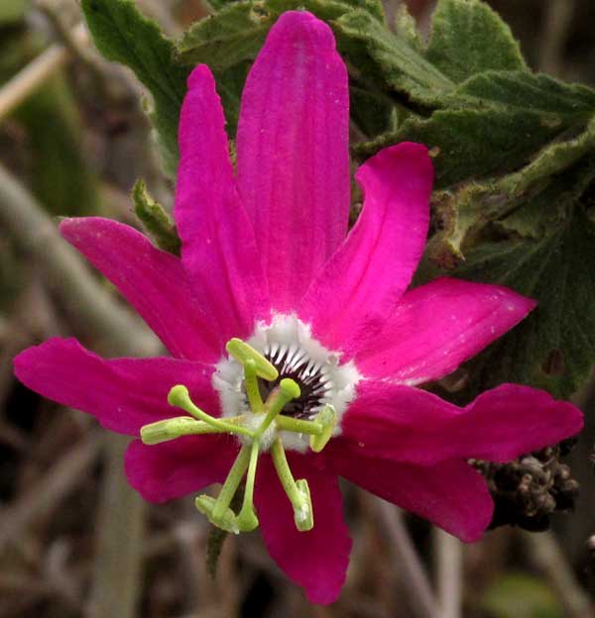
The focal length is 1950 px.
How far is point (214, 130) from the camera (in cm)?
28.8
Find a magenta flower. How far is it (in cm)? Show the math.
Position in the image: (297, 329)
Edge pixels: (197, 67), (340, 586)
Span in the image = √((340 - 197)² + (586 - 67)²) = 538 px
Physical span ≈ 8.1 cm
Distance = focal length × physical span / span in the image = 1950 × 8.1 / 538 = 29.4 cm
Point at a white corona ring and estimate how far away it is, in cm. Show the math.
Position in the image: (296, 366)
Edge pixels: (216, 368), (355, 382)
Span in the image = √((355 - 216)² + (382 - 368)²) = 140 px
Physical span ≈ 2.1 cm
Distance = focal length × physical span / span in the image = 1950 × 2.1 / 140 = 29.2 cm
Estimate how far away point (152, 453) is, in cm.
29.8
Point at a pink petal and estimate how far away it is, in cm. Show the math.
Position in the image: (297, 154)
Edge pixels: (294, 308), (297, 11)
Span in the image = √((297 - 294)² + (308 - 11)²) = 297 px
Physical span ≈ 4.5 cm
Distance = focal length × physical span / span in the image = 1950 × 4.5 / 297 = 29.5 cm
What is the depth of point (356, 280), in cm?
29.2
